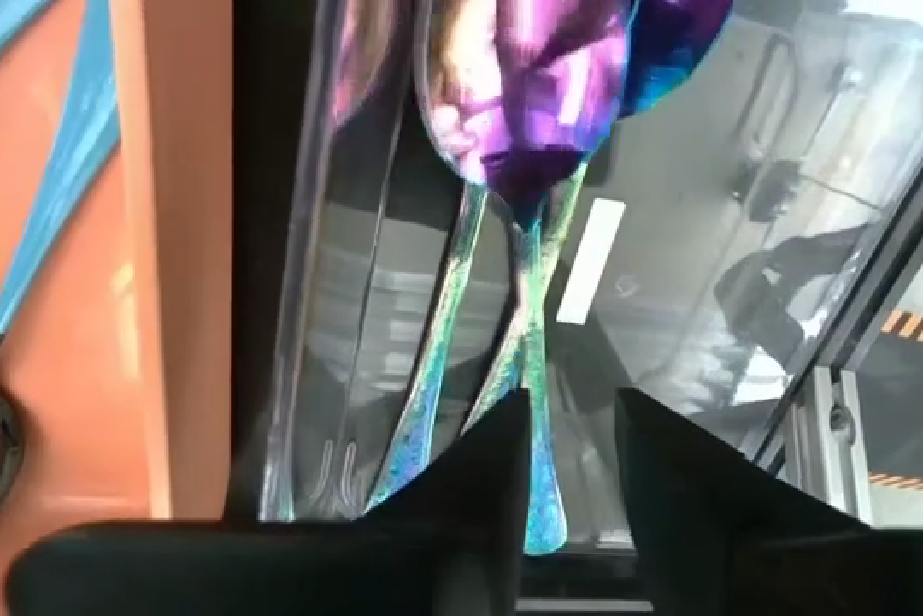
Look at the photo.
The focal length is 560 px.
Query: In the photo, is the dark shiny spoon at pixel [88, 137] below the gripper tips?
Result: No.
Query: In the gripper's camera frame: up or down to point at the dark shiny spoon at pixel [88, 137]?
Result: Shift up.
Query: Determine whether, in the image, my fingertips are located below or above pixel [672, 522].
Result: The fingertips appear above pixel [672, 522] in the image.
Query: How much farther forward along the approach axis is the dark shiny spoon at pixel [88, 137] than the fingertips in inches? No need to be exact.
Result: I'd say 1 inch.
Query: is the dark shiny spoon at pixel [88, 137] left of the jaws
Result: Yes.
